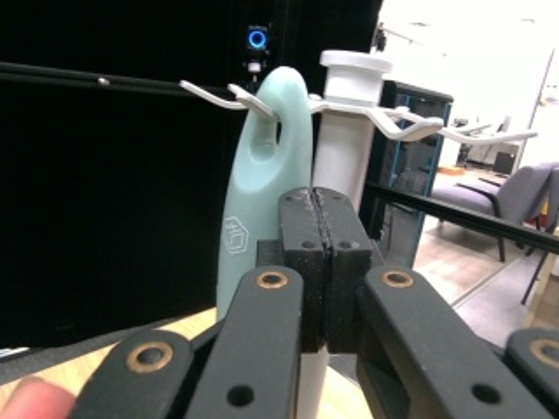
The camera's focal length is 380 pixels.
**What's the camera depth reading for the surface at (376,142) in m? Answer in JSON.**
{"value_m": 1.4}

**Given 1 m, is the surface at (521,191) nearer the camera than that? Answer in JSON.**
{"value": false}

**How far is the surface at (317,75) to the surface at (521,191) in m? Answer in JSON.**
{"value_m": 2.2}

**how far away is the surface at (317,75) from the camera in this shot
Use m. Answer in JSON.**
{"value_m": 1.4}

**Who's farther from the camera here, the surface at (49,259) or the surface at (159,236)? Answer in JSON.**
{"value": "surface at (159,236)"}

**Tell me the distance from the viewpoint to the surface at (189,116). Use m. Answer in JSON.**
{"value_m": 1.3}

